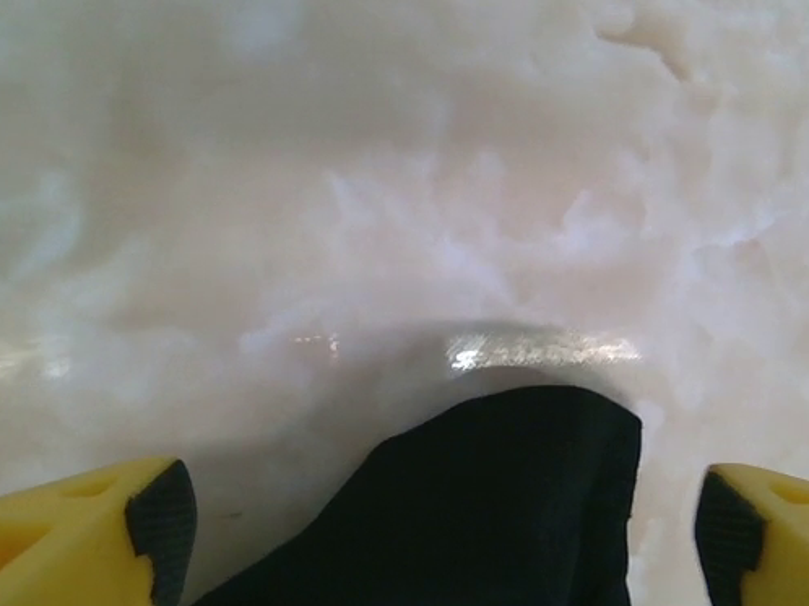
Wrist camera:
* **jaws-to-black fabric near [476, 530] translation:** right: 6 mm / down: 30 mm / forward: 19 mm
